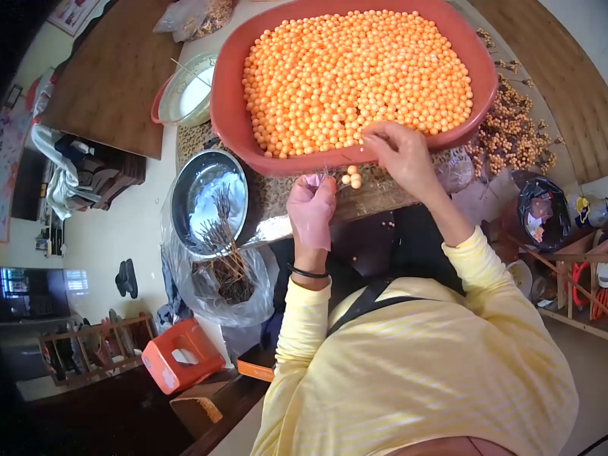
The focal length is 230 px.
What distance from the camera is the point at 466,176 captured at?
0.320m

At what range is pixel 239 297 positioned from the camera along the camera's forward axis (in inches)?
35.37

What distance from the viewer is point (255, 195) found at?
1.386ft

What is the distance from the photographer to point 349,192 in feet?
1.256

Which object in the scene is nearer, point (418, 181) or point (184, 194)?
point (418, 181)

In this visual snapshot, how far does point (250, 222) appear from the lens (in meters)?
0.427

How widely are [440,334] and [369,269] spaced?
2.096 feet

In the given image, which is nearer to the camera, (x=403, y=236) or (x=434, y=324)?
(x=434, y=324)

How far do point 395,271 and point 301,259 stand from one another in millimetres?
252

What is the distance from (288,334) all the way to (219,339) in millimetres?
847

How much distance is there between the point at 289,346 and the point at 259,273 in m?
0.460

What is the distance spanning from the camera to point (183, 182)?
453 mm

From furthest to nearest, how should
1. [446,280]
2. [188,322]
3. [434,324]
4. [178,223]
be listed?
1. [188,322]
2. [178,223]
3. [446,280]
4. [434,324]

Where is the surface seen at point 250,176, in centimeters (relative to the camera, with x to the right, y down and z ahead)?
(-10.3, -9.6, 42.9)

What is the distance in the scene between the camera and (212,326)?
1016 mm

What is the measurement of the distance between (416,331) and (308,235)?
18.6 centimetres

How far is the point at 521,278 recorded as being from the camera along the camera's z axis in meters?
0.526

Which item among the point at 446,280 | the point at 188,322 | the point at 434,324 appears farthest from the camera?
the point at 188,322

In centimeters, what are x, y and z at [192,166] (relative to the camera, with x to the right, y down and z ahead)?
(-23.9, -12.8, 44.2)

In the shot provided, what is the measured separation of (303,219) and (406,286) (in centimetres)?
19.5

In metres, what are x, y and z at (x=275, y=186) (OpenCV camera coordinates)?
(-0.051, -0.074, 0.416)

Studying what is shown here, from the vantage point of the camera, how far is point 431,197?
26.7cm

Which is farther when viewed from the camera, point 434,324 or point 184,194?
point 184,194
